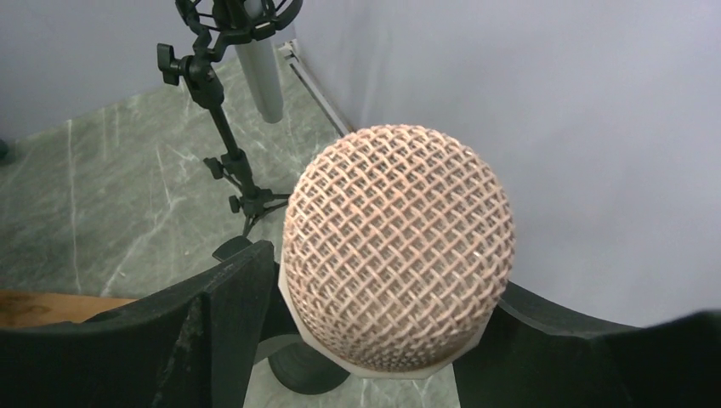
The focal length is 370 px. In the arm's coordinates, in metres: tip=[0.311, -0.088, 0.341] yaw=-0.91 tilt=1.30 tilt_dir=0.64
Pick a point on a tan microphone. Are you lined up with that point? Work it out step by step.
Tan microphone: pixel (399, 241)
Spot straight below the gripper: (353, 248)
Gap right in the picture ≈ 0.007 m
Gap up in the picture ≈ -0.020 m
Picture right, in the arm's axes = (cos(yaw), sin(yaw)) = (cos(-0.91), sin(-0.91)) = (0.614, -0.790)
Picture up, in the arm's axes = (-sin(yaw), cos(yaw)) = (0.790, 0.614)
Move = gap right · picture right + gap up · picture up = 0.007 · (0.614, -0.790) + (-0.020) · (0.790, 0.614) = (-0.012, -0.018) m
Target = tip + move = (0.311, -0.088) + (-0.012, -0.018) = (0.299, -0.106) m
Distance to move = √((-0.012)² + (-0.018)²) = 0.022 m
Lined up (within 0.02 m)? 0.022 ≥ 0.02, so no
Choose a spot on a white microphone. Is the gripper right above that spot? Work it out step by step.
White microphone: pixel (256, 54)
Spot straight below the gripper: (353, 248)
Gap right in the picture ≈ -0.083 m
Gap up in the picture ≈ 0.199 m
Picture right, in the arm's axes = (cos(yaw), sin(yaw)) = (cos(-0.91), sin(-0.91)) = (0.614, -0.790)
Picture up, in the arm's axes = (-sin(yaw), cos(yaw)) = (0.790, 0.614)
Move = gap right · picture right + gap up · picture up = -0.083 · (0.614, -0.790) + 0.199 · (0.790, 0.614) = (0.106, 0.188) m
Target = tip + move = (0.311, -0.088) + (0.106, 0.188) = (0.417, 0.100) m
Distance to move = √(0.106² + 0.188²) = 0.216 m
Lined up (within 0.02 m)? 0.216 ≥ 0.02, so no
